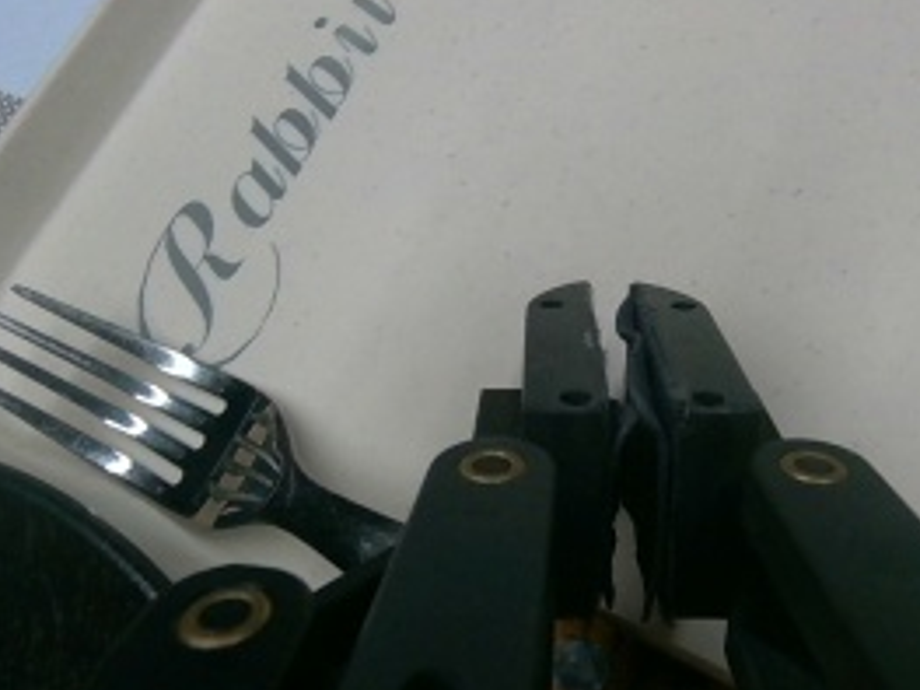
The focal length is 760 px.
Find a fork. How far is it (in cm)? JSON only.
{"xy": [243, 485], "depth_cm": 11.9}
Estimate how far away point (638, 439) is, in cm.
9.0
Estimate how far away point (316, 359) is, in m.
0.127
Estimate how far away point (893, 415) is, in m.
0.103
